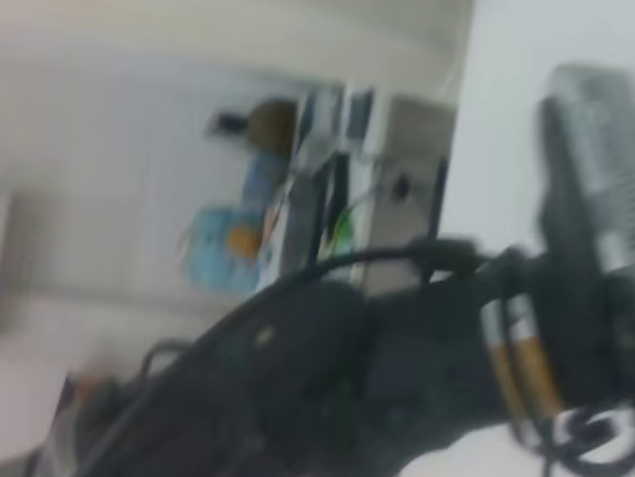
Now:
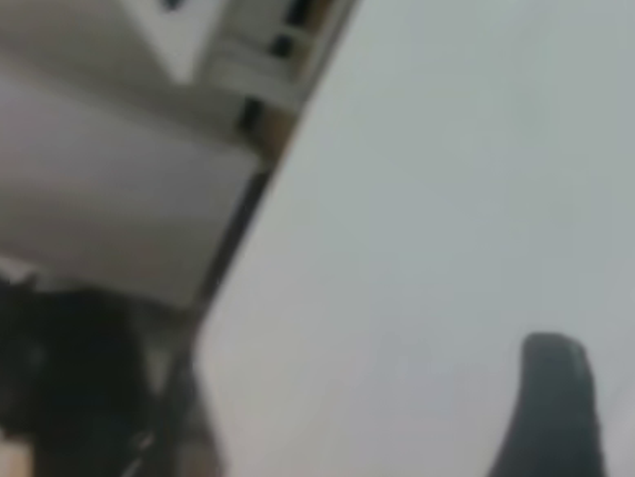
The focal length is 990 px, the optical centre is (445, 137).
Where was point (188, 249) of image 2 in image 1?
out of view
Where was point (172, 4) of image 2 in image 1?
hidden
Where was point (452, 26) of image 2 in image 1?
[498, 233]
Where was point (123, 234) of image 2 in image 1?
out of view
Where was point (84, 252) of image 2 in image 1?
out of view
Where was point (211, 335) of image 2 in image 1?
out of view
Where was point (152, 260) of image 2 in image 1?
out of view
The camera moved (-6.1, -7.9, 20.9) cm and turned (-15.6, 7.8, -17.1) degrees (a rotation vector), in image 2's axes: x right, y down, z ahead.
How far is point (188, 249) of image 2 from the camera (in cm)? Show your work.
Match in image 1: out of view, so can't triangulate
Estimated depth: about 285.3 cm
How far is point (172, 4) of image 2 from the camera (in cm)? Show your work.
Match in image 1: hidden, so can't triangulate
Estimated depth: about 167.0 cm
